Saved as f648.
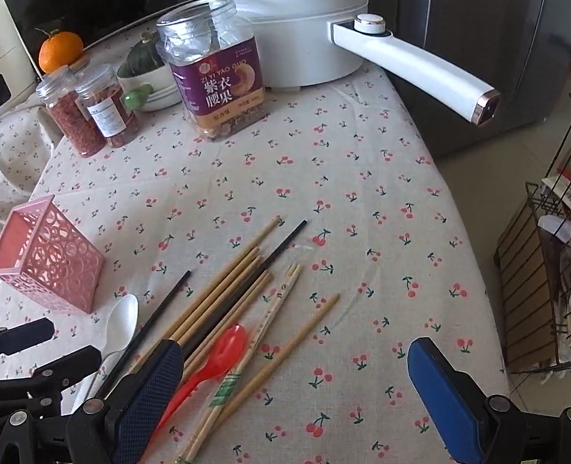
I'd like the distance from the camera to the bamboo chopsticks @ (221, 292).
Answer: 24.3cm.
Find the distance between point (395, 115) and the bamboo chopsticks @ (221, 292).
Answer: 29.3cm.
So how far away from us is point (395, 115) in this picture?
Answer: 34.6cm.
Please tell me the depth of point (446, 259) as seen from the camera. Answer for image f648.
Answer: 23.1cm.
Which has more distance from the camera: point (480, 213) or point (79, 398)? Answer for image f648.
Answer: Point (480, 213).
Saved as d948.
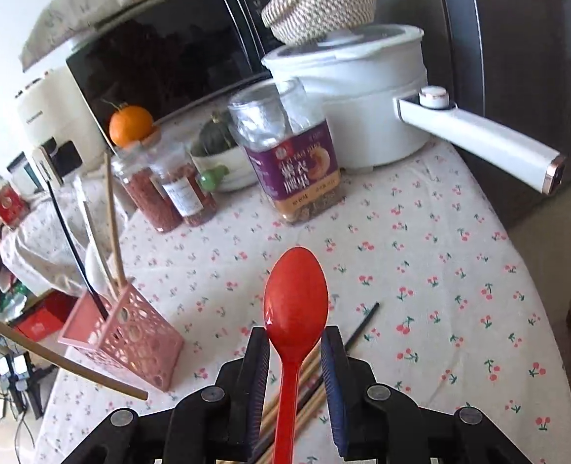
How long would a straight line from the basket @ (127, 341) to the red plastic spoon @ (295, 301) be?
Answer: 19.2cm.
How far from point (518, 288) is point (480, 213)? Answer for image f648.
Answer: 25.5cm.
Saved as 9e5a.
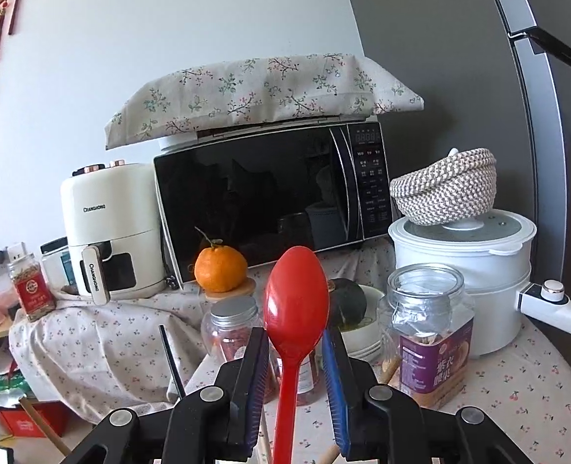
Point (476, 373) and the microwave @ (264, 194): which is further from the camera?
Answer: The microwave @ (264, 194).
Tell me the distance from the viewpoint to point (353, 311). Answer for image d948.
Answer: 26.7cm.
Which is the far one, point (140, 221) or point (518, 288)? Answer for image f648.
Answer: Point (518, 288).
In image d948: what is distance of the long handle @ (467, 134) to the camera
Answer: 25.3cm.
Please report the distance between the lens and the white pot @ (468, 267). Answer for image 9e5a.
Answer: 31.5cm.
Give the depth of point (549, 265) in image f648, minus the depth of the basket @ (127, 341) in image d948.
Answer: 7.9cm.
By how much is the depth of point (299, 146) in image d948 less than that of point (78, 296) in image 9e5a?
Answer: 23.3cm.
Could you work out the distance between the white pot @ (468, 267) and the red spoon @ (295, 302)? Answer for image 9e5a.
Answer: 29.3cm.
